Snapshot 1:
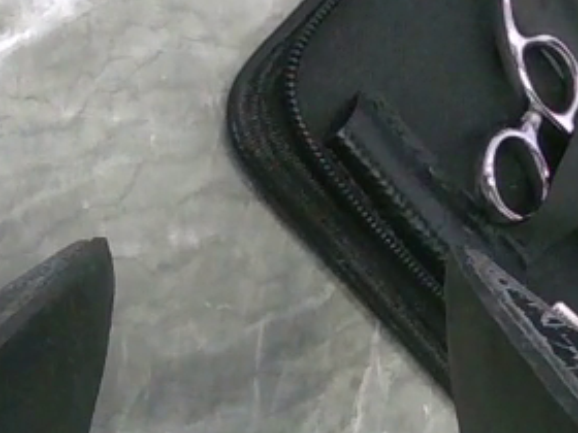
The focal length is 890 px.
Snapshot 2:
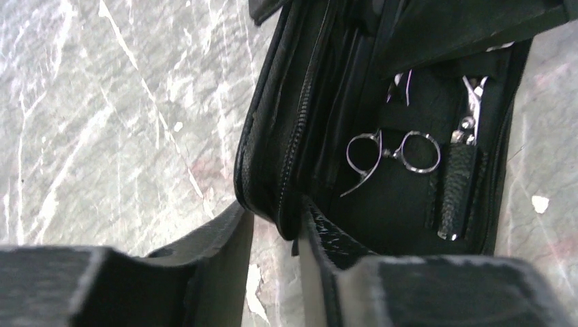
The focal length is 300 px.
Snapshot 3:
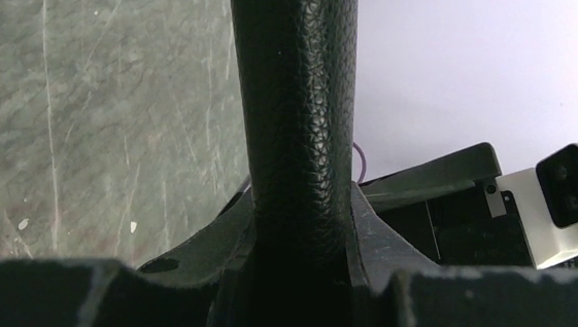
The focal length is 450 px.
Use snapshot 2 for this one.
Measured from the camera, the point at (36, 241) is 22.5 centimetres away.
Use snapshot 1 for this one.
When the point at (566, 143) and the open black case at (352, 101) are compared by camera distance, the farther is the point at (566, 143).
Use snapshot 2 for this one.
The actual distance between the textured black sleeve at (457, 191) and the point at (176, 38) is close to 24.8 centimetres.
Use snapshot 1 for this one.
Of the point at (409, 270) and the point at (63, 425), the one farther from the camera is the point at (409, 270).
